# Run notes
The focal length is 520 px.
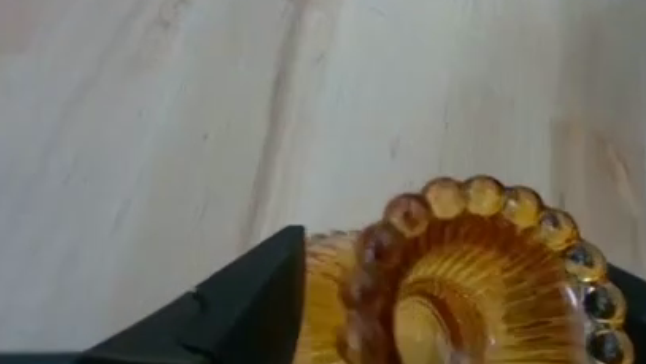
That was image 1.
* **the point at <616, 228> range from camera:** 193 mm
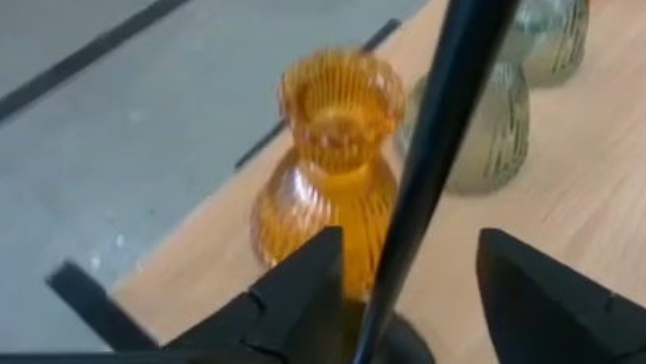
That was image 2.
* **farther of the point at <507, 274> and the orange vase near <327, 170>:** the orange vase near <327, 170>
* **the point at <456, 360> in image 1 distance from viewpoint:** 88 mm
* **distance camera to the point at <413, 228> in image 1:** 82 mm
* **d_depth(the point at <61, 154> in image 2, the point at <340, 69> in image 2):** 1240 mm
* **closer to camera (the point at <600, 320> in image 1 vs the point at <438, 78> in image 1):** the point at <600, 320> in image 1
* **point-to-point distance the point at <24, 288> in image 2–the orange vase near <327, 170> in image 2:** 1275 mm
